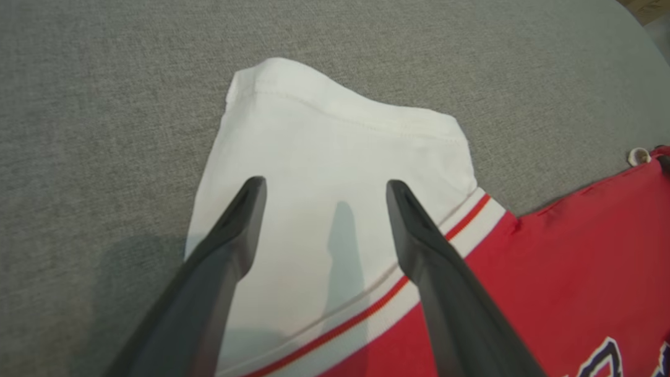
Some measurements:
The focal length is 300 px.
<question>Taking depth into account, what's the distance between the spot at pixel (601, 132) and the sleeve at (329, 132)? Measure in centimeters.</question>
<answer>Looks like 22.1 centimeters.</answer>
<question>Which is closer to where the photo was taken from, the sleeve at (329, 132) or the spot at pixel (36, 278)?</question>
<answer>I'd say the spot at pixel (36, 278).</answer>
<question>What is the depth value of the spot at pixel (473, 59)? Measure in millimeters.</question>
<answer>Depth: 195 millimeters.</answer>
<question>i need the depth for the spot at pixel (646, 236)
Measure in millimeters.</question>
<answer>Looks like 195 millimeters.</answer>
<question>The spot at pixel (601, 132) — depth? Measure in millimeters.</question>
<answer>228 millimeters.</answer>
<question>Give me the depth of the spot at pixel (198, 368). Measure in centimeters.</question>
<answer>6.1 centimeters, roughly.</answer>
